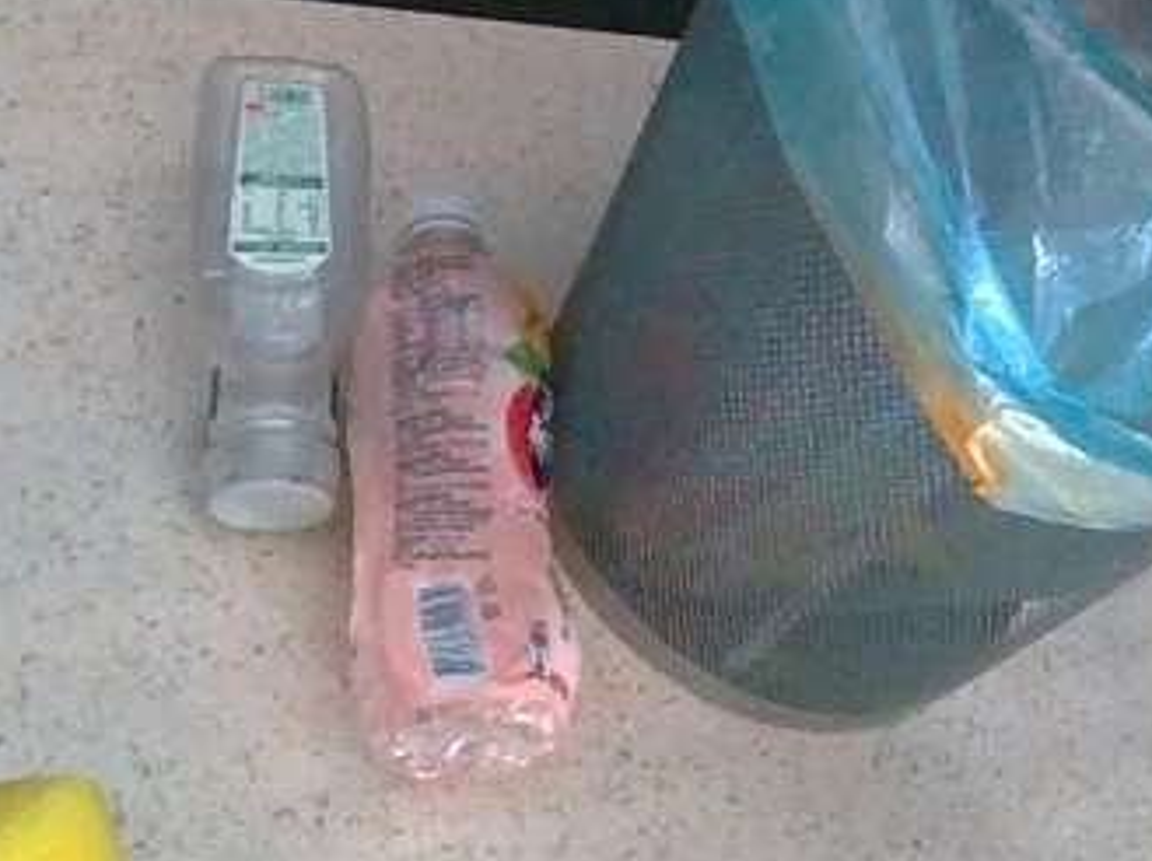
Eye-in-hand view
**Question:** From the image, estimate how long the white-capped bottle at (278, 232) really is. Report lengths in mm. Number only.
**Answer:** 164

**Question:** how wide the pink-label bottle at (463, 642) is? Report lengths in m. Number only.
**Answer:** 0.058

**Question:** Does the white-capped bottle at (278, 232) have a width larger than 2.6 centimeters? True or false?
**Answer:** true

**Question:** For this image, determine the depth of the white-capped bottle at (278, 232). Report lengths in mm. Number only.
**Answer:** 444

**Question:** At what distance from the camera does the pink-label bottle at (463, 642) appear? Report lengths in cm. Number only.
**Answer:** 38.6

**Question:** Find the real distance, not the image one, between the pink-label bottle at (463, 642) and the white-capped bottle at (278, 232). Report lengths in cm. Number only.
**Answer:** 15.3

